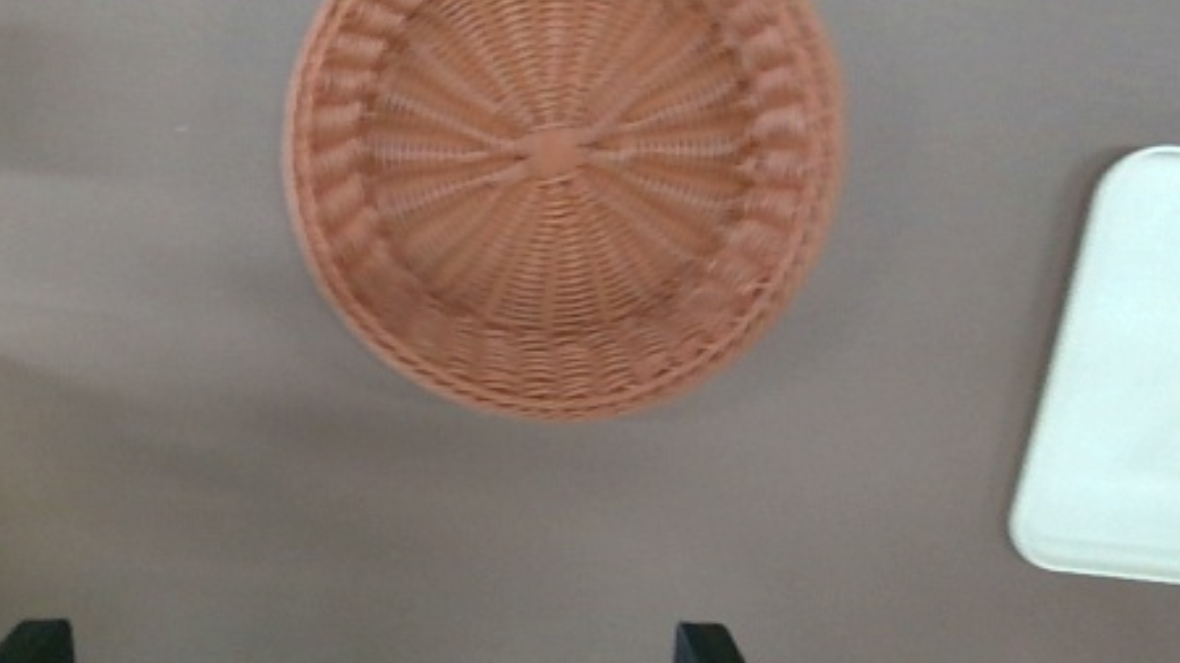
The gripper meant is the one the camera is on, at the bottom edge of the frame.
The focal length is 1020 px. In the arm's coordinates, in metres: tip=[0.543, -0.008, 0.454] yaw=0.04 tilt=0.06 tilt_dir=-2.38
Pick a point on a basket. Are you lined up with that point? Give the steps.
Basket: at (565, 155)
Spot straight below the gripper: (468, 247)
Offset right in the image ≈ 0.055 m
Offset up in the image ≈ 0.053 m
Image right, in the arm's axes = (cos(yaw), sin(yaw)) = (cos(0.04), sin(0.04)) = (0.999, 0.040)
Image up, in the arm's axes = (-sin(yaw), cos(yaw)) = (-0.040, 0.999)
Move = offset right × image right + offset up × image up = 0.055 × (0.999, 0.040) + 0.053 × (-0.040, 0.999) = (0.053, 0.055) m
Goal = tip + move = (0.543, -0.008) + (0.053, 0.055) = (0.596, 0.047) m
Length of the move = √(0.053² + 0.055²) = 0.076 m
Lined up (within 0.02 m)? 0.076 ≥ 0.02, so no
